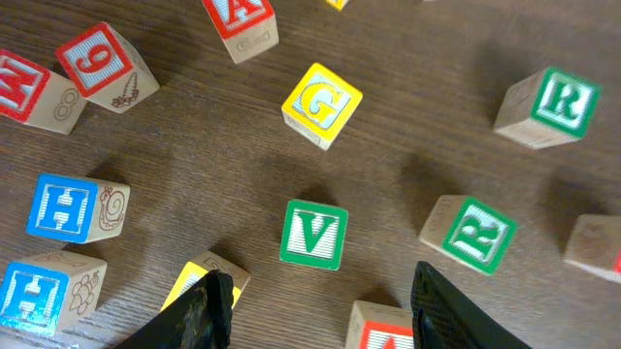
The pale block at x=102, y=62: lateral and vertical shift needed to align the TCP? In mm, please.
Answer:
105 left, 54 up
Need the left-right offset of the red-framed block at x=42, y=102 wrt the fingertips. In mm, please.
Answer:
136 left
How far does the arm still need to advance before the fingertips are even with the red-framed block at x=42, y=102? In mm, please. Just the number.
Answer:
88
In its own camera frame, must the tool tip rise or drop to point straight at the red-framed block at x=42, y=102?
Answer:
up
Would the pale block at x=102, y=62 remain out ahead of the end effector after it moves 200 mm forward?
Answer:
Nope
